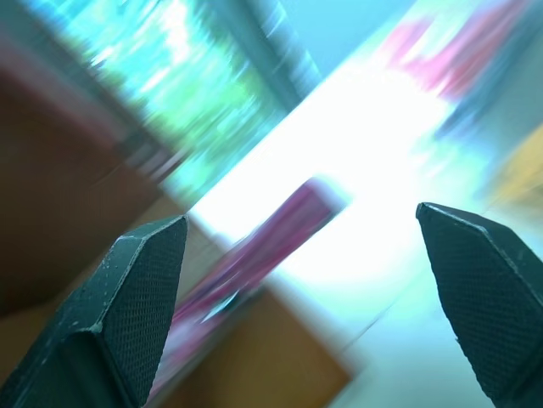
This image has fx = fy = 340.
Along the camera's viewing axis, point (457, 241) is 8 cm out.
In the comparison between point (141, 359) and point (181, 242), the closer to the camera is point (141, 359).
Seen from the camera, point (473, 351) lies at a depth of 8 cm.
